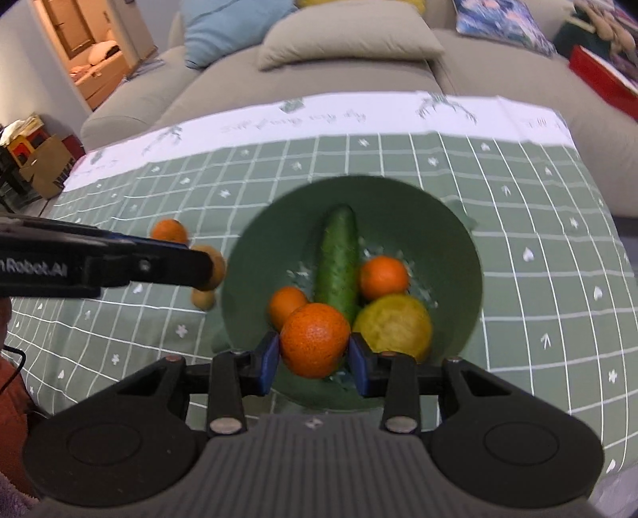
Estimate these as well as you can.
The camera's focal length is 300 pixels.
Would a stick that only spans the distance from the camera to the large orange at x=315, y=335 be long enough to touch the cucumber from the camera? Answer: no
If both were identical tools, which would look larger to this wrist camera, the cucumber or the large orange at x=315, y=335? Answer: the large orange
